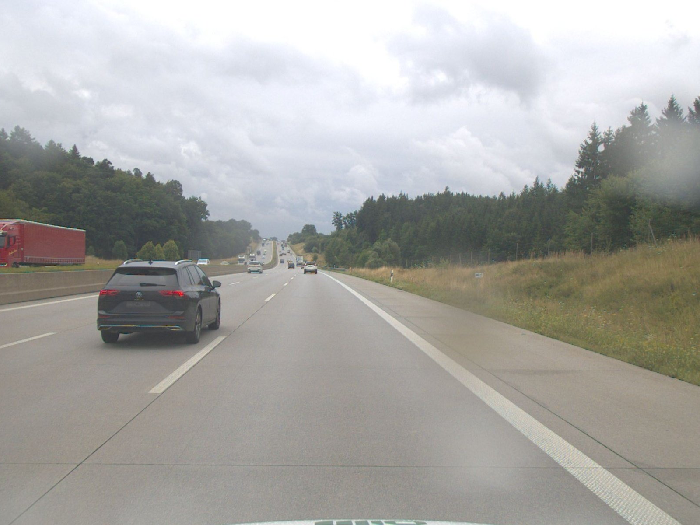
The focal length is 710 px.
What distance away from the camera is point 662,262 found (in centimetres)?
2594

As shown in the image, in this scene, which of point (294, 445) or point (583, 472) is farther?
point (294, 445)

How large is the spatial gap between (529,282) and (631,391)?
24.3 m

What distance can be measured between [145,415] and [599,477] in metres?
4.24

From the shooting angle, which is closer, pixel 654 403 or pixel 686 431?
pixel 686 431

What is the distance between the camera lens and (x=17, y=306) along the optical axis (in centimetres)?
2197

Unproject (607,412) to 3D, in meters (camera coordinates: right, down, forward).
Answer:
(2.67, 1.49, 7.41)

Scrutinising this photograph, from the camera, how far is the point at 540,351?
40.8 ft

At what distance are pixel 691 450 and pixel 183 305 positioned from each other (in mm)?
7425

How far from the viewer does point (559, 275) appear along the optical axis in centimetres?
3229

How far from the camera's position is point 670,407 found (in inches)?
304

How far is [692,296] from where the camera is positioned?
20135 millimetres

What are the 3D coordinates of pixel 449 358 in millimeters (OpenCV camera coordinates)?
(1603, 1477, 11456)

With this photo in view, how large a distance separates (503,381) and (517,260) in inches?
1314

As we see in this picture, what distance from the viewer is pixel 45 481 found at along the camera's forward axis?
15.7 feet

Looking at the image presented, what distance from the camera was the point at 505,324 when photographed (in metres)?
17.6

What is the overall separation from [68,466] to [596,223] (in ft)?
172

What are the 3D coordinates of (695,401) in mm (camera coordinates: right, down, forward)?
(3911, 1502, 8090)

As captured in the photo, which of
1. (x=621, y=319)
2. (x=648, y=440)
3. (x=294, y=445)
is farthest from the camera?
(x=621, y=319)

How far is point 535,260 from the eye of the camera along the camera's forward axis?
3572cm

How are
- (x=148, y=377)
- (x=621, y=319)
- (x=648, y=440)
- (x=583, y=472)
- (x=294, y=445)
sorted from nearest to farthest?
(x=583, y=472) < (x=294, y=445) < (x=648, y=440) < (x=148, y=377) < (x=621, y=319)

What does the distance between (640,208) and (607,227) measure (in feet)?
17.9

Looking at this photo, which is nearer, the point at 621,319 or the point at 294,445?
the point at 294,445
